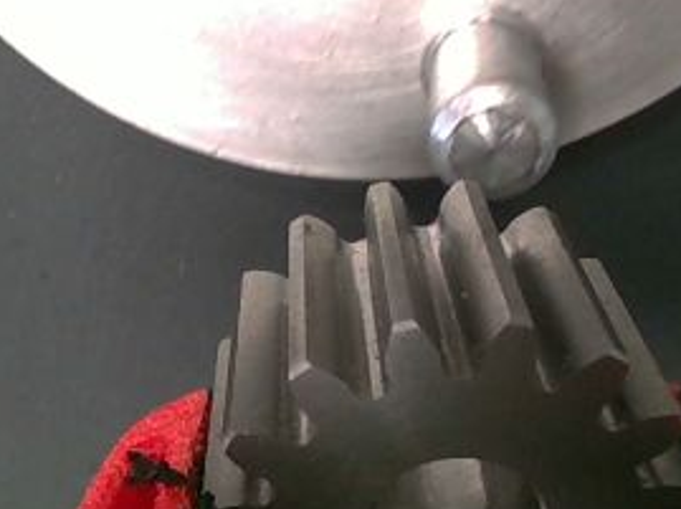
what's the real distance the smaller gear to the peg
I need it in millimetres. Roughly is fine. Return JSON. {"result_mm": 44}
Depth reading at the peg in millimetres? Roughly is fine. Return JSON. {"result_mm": 113}
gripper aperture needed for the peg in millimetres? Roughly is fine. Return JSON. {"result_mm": 15}
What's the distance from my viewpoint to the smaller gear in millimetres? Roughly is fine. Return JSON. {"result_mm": 91}
